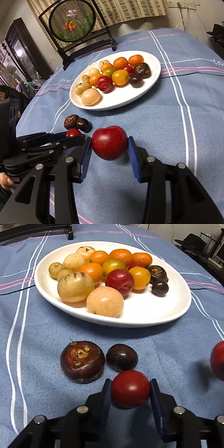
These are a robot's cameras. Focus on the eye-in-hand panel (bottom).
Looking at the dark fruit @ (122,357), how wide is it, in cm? 3.0 cm.
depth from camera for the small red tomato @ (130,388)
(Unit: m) 0.106 m.
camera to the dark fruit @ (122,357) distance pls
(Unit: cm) 13.2 cm.
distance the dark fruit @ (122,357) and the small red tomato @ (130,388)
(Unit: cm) 3.5 cm.
